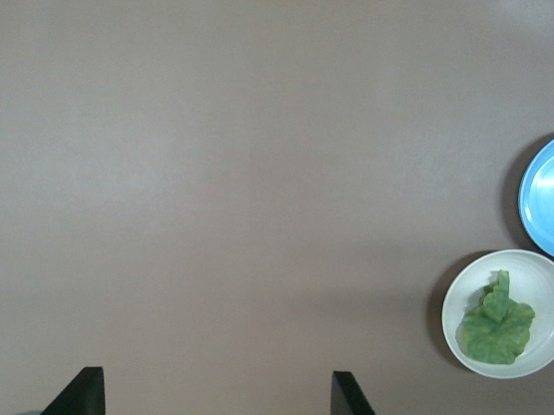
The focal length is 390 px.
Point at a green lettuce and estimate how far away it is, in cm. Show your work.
Pixel: (493, 333)
Edges: (477, 306), (527, 342)
Span in pixels = sqrt((527 - 477)**2 + (342 - 306)**2) = 62 px
Actual span ~ 9.5 cm
Depth = focal length * actual span / span in pixels = 390 * 9.5 / 62 = 59.8 cm
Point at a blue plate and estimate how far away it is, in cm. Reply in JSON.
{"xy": [540, 184], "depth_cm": 56.5}
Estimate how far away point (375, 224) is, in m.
0.588
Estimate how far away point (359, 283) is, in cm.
59.8
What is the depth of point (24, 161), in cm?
58.7
